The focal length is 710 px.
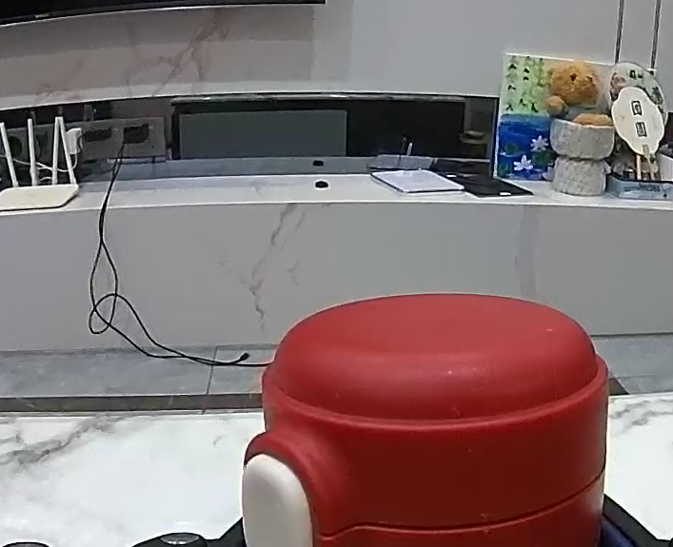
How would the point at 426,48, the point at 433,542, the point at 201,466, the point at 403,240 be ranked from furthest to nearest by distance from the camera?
the point at 426,48 > the point at 403,240 > the point at 201,466 > the point at 433,542

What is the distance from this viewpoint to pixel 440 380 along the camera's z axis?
95 mm

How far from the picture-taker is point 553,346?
103 millimetres

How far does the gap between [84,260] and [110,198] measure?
0.138 metres

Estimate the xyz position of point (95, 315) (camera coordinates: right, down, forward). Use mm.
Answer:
(-510, 79, 1442)

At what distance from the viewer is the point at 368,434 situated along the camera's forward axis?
0.094 metres

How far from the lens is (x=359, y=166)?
1.677 m

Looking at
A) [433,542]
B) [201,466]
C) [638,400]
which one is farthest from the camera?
[638,400]

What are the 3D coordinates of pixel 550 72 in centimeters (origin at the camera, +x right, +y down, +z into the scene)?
(48.3, -47.4, 155.6)

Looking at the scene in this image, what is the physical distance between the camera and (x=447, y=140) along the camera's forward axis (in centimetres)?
168.0

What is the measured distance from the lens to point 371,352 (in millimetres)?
102

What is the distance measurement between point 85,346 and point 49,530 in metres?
1.190

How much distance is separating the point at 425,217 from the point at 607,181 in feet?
1.573

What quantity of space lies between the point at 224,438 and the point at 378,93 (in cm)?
130.1

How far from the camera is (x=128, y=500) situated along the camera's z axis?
0.362 metres

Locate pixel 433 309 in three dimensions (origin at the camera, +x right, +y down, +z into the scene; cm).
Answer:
(1.6, 0.6, 12.0)

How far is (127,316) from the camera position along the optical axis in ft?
4.755

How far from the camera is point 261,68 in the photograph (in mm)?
1570

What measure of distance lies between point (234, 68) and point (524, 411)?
5.164 ft

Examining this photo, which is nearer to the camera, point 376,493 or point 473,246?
point 376,493

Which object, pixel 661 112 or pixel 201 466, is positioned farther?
pixel 661 112

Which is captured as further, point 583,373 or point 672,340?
point 672,340

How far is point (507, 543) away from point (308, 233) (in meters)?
1.339
